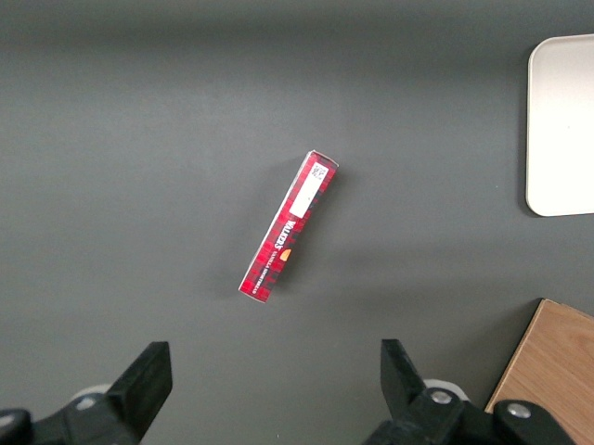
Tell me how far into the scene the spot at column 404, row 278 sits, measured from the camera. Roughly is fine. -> 573 mm.
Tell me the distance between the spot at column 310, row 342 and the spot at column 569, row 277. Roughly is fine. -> 430 mm.
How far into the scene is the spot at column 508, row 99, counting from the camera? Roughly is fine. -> 532 mm.
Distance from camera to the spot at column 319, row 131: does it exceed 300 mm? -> Yes.
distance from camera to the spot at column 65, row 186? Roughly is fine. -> 546 mm.
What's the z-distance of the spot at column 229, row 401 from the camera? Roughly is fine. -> 607 mm.
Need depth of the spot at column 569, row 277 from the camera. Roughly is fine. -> 576 mm.
